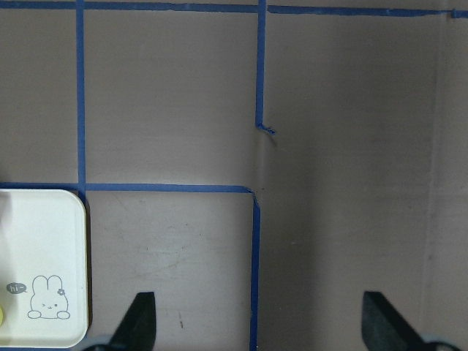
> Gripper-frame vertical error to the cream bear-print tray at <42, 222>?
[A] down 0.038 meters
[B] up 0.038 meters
[A] down 0.038 meters
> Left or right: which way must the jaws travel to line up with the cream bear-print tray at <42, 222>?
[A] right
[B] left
[B] left
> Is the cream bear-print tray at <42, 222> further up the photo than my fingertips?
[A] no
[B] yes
[B] yes
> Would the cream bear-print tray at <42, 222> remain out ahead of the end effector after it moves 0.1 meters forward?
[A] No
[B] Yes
[B] Yes
